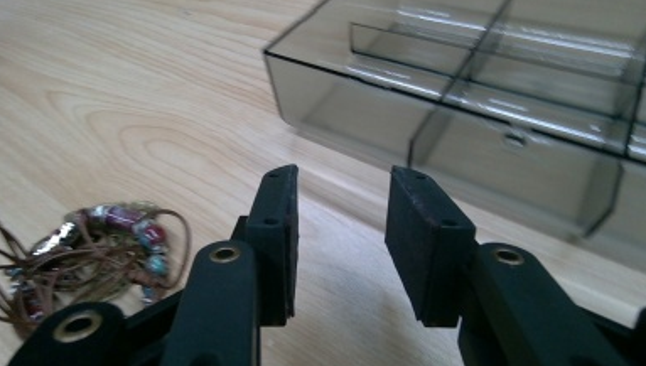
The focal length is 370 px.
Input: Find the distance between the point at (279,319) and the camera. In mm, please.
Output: 76
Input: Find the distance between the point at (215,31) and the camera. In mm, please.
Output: 244
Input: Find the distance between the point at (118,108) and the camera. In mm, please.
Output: 201
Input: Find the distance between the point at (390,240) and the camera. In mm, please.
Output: 96
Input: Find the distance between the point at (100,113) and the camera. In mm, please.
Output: 200
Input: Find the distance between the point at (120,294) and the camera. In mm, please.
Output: 130
